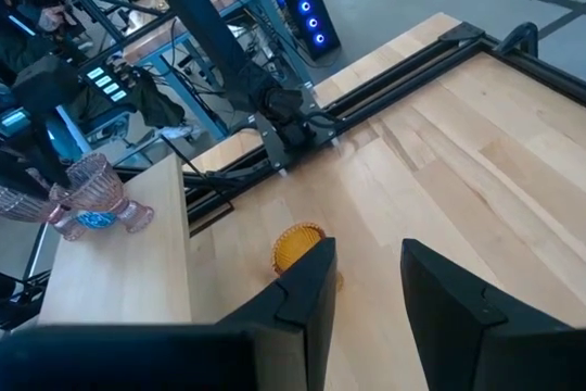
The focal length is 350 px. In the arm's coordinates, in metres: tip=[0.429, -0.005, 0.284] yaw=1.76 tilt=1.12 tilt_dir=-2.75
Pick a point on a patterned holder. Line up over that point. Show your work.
Patterned holder: pixel (93, 194)
Where the gripper would land: below the image
Error right in the image ≈ -0.357 m
Error up in the image ≈ 0.211 m
Image right, in the arm's axes = (cos(yaw), sin(yaw)) = (cos(1.76), sin(1.76)) = (-0.188, 0.982)
Image up, in the arm's axes = (-sin(yaw), cos(yaw)) = (-0.982, -0.188)
Move = error right × image right + error up × image up = -0.357 × (-0.188, 0.982) + 0.211 × (-0.982, -0.188) = (-0.140, -0.390) m
Goal = tip + move = (0.429, -0.005) + (-0.140, -0.390) = (0.289, -0.395) m
Length of the move = √((-0.140)² + (-0.390)²) = 0.414 m
Lined up before the move (within 0.02 m)? 0.414 ≥ 0.02, so no
